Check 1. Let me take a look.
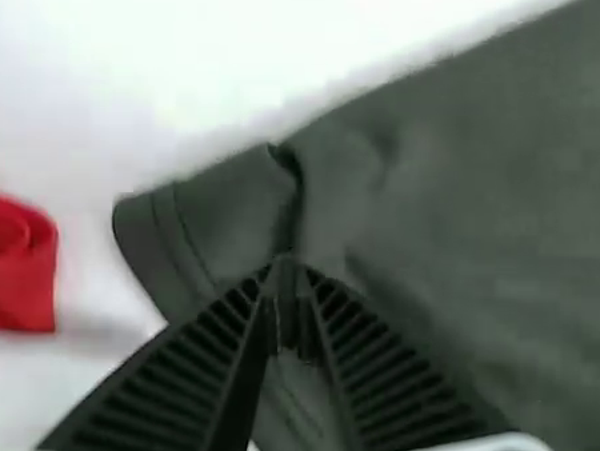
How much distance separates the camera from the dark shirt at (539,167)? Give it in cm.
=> Roughly 15.4 cm from the viewpoint.
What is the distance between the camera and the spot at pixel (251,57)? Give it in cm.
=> Somewhere near 14.7 cm.
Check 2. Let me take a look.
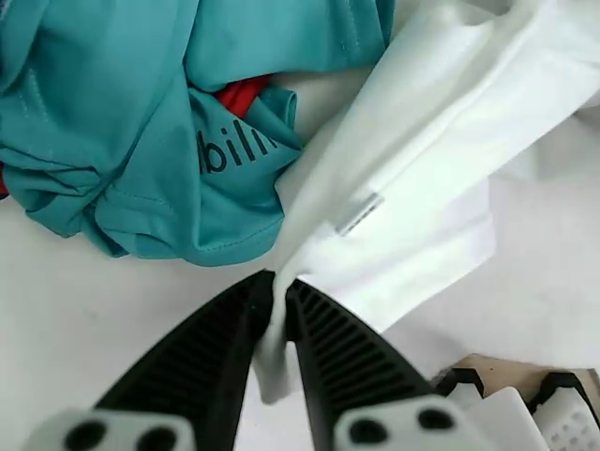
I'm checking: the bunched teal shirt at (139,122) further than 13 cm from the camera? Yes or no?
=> Yes.
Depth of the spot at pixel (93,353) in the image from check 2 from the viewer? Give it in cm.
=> That's 26.6 cm.
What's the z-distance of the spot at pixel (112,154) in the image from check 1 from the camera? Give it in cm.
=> Around 15.9 cm.
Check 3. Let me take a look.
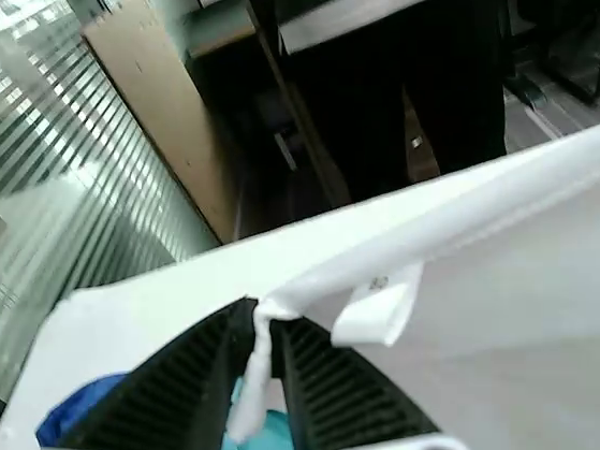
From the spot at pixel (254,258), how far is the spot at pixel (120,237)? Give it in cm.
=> Just about 52.7 cm.
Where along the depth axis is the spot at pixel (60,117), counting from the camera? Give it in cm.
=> Close to 94.6 cm.
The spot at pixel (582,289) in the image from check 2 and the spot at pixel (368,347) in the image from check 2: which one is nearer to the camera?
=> Should be the spot at pixel (368,347) in the image from check 2.
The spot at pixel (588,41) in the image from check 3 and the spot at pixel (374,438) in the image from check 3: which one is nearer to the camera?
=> The spot at pixel (374,438) in the image from check 3 is nearer.
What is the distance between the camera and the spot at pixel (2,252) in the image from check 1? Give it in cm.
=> 15.7 cm, roughly.
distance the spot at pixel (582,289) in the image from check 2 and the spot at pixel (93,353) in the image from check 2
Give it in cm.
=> Around 28.4 cm.
